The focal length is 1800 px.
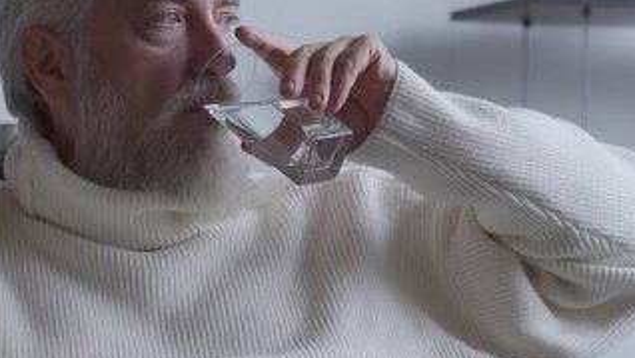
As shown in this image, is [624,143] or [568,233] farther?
[624,143]

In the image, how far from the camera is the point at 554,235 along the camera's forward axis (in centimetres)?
168

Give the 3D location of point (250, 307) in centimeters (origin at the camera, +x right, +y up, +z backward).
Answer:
(-6, -12, -167)

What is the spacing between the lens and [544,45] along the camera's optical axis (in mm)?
3248

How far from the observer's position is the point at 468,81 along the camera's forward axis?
318cm

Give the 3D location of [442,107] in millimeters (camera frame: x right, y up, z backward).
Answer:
(114, 66, -1648)

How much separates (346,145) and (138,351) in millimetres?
264

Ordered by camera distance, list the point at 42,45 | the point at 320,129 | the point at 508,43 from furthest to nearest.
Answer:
1. the point at 508,43
2. the point at 42,45
3. the point at 320,129

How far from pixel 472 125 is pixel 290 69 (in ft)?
0.67

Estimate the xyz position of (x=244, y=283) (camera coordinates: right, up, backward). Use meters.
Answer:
(-0.07, -0.10, -1.69)

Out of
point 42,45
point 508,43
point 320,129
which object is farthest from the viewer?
point 508,43

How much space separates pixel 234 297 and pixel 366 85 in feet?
0.76

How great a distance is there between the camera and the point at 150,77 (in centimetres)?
174

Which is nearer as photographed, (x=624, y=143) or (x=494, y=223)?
(x=494, y=223)

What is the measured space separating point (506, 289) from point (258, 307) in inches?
9.3

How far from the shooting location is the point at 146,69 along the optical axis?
174cm

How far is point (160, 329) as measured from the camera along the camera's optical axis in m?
1.64

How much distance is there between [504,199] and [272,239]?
0.75 ft

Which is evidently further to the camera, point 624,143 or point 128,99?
point 624,143

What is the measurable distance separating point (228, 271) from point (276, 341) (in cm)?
9

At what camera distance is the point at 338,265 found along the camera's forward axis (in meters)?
1.72

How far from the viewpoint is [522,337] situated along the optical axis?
1708 millimetres

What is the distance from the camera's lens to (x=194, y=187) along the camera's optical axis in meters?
1.69
